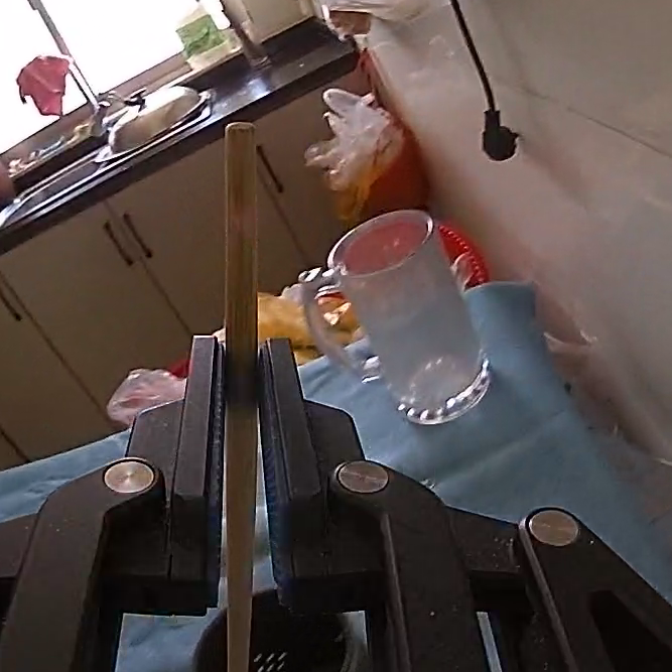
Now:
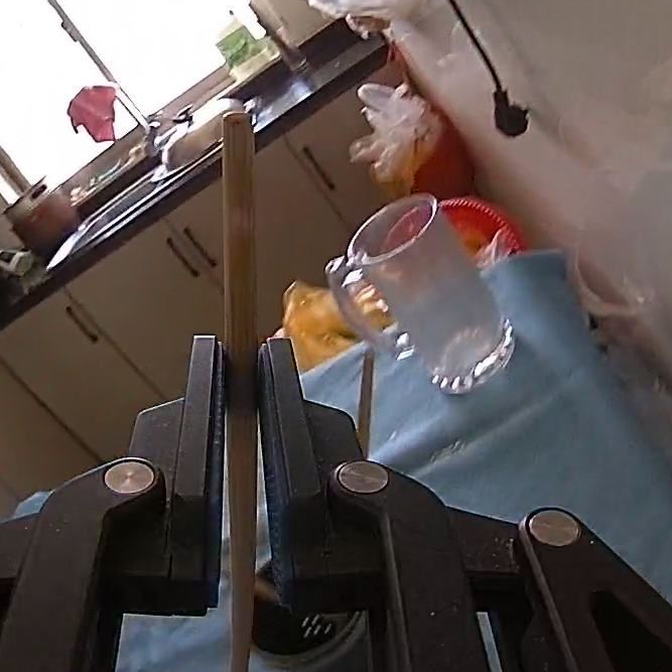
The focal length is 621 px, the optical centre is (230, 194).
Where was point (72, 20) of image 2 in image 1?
out of view
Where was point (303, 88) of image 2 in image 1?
[262, 85]
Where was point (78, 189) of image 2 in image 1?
[17, 161]
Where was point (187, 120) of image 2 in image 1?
[139, 103]
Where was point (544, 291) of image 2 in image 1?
[522, 324]
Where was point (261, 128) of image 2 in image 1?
[213, 122]
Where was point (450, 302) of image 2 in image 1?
[427, 326]
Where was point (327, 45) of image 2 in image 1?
[291, 45]
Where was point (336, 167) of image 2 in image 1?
[287, 170]
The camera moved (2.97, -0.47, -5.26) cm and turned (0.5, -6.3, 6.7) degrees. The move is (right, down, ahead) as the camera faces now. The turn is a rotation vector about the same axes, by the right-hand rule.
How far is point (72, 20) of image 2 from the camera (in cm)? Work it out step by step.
Same point in image 1: out of view, so can't triangulate
Estimated depth ≈ 206.5 cm
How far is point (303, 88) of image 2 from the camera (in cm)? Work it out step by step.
Same point in image 1: (262, 85)
Lens distortion: small
With the camera's turn undone = (262, 85) rotated by (-0.5, 6.3, -6.7) degrees = (318, 82)
Parallax in x = 318 - 303 = 15 px
Pixels from centre = 318 - 230 = 88 px
Depth = (focal length × move right - pixels from centre × move ahead) / parallax = (621 × 2.97 - 88 × (-5.26)) / 15 = (1844.37 - (-462.88)) / 15 = 2307.25 / 15 = 153.8 cm
